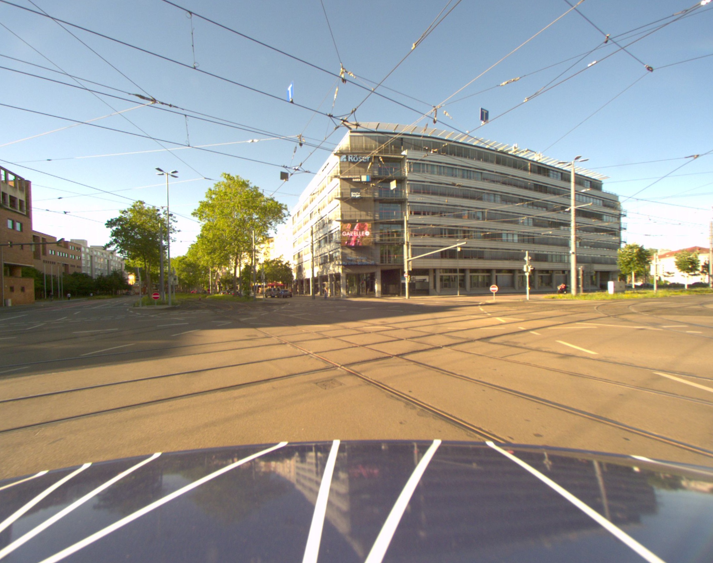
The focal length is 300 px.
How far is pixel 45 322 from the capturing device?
1659cm

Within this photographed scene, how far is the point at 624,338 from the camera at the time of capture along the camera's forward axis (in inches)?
404

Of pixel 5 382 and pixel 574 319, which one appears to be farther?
pixel 574 319

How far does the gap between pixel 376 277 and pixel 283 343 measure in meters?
37.0

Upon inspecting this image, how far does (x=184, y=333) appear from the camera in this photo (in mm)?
11211

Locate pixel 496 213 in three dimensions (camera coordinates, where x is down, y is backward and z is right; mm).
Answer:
(-11357, -52387, 23315)

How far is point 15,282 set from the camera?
4080cm

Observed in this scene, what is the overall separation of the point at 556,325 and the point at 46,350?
19.0m

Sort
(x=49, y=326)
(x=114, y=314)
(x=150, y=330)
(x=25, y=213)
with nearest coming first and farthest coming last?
(x=150, y=330), (x=49, y=326), (x=114, y=314), (x=25, y=213)

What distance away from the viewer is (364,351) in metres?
8.36

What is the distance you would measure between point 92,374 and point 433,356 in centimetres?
772

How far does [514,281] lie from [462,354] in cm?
5439

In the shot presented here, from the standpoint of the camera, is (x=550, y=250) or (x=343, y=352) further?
(x=550, y=250)

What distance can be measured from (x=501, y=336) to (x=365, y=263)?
33.2m

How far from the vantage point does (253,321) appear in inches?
619

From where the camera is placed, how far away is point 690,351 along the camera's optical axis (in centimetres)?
842

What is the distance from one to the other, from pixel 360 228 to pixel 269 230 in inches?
608

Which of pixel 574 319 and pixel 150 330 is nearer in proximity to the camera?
pixel 150 330

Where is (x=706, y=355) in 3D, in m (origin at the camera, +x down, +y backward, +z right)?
(1.84, -7.88, 8.55)

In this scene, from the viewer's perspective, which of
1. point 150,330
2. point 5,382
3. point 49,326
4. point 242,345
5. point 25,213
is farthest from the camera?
point 25,213

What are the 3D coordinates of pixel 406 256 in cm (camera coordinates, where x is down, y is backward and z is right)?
(-367, -4420, 707)

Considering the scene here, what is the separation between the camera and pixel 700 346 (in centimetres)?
919

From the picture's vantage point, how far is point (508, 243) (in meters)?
54.0
